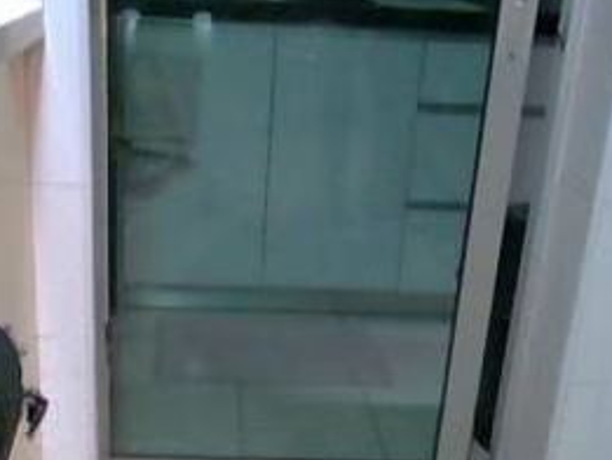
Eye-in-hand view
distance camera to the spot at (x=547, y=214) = 131.0 cm.
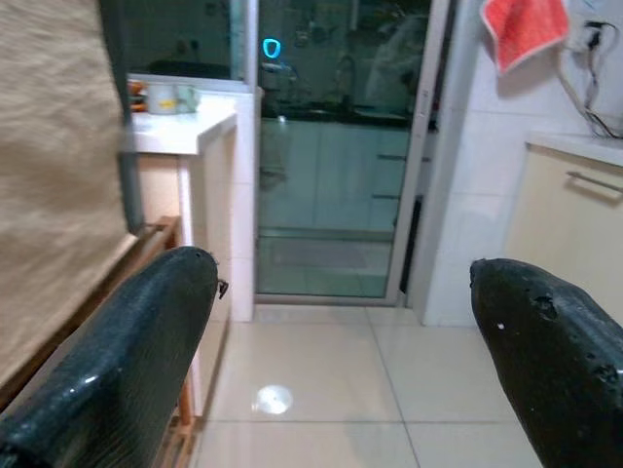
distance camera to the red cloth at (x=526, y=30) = 104.3 cm.
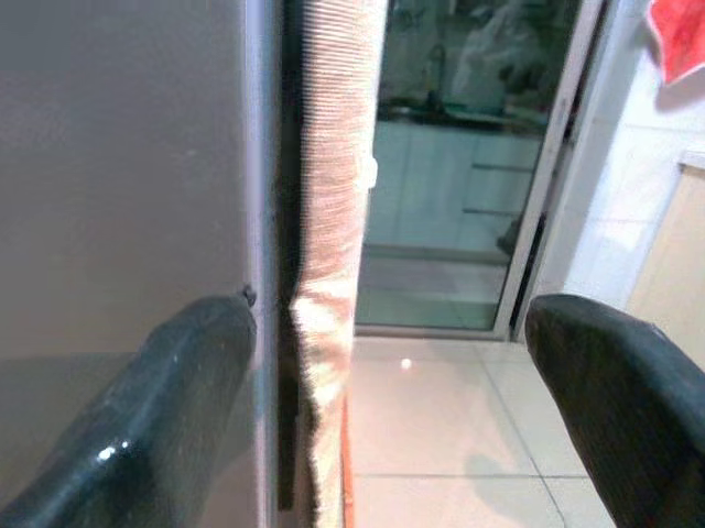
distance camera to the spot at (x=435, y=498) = 97.0 cm.
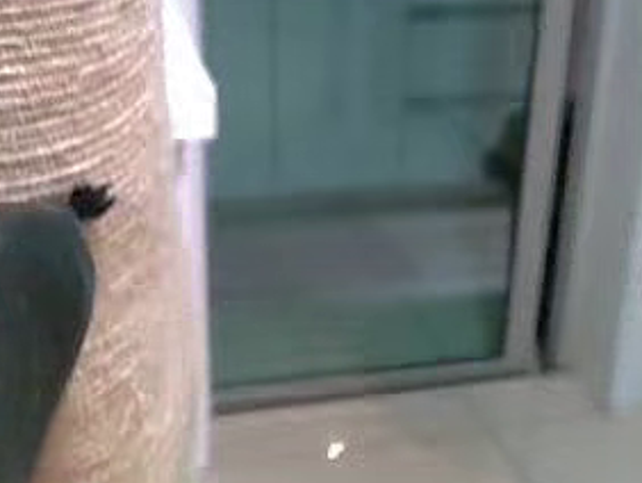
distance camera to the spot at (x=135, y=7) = 10.8 cm.
